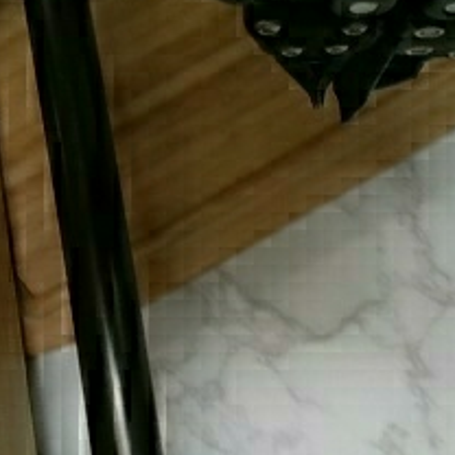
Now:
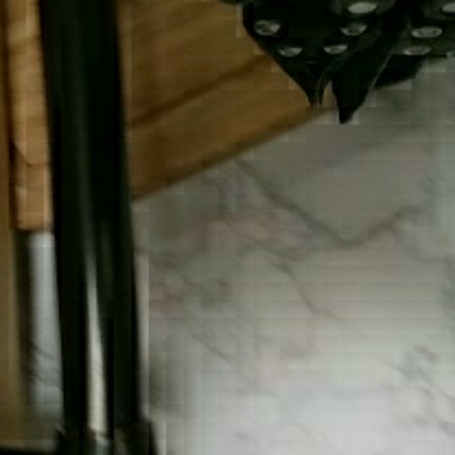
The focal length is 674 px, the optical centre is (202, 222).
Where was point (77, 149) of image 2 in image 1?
[98, 307]
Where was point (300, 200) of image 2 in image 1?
[276, 302]
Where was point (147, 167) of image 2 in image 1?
[139, 286]
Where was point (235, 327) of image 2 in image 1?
[230, 422]
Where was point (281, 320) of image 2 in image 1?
[270, 412]
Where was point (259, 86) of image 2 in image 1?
[232, 208]
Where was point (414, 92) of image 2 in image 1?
[363, 199]
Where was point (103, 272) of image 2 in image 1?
[132, 413]
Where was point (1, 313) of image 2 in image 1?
[23, 440]
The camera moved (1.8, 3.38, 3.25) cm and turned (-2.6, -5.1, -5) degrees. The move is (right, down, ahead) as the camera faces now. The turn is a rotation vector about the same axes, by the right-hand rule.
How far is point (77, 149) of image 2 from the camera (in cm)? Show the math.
Match in image 1: (98, 307)
Lens distortion: small
Without the rotation = (98, 307) rotated by (2.6, 5.1, 5) degrees = (153, 269)
Disparity in y = 269 - 149 = 120 px
Pixels from centre = 269 - 222 = 47 px
Depth = (focal length × move down - pixels from centre × move ahead) / disparity = (674 × 3.38 - 47 × 3.25) / 120 = (2278.12 - 152.75) / 120 = 2125.37 / 120 = 17.7 cm
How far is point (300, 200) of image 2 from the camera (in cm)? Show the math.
Match in image 1: (276, 302)
Lens distortion: small
Without the rotation = (276, 302) rotated by (2.6, 5.1, 5) degrees = (331, 281)
Disparity in y = 281 - 200 = 81 px
Pixels from centre = 281 - 222 = 59 px
Depth = (focal length × move down - pixels from centre × move ahead) / disparity = (674 × 3.38 - 59 × 3.25) / 81 = (2278.12 - 191.75) / 81 = 2086.37 / 81 = 25.8 cm
